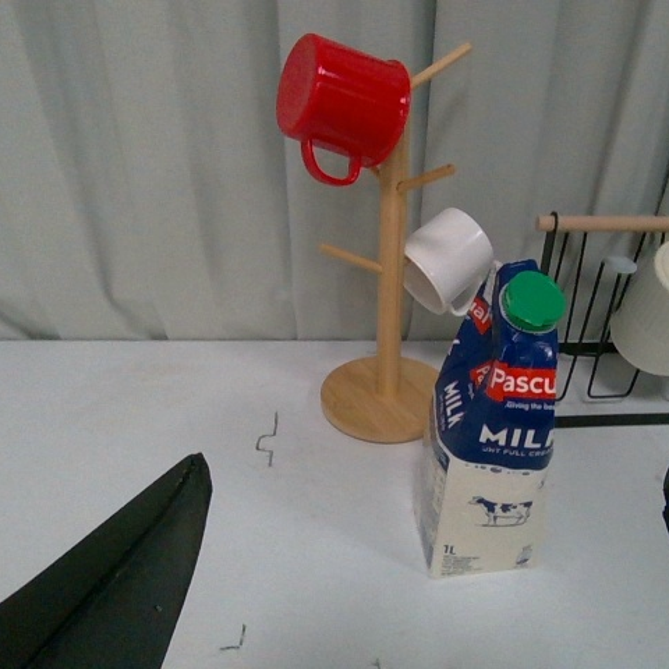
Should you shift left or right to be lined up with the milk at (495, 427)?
Right
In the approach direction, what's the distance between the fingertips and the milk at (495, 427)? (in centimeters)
15.3 centimeters
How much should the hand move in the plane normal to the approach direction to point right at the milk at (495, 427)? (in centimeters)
Right: 5.4 centimeters, down: 11.5 centimeters
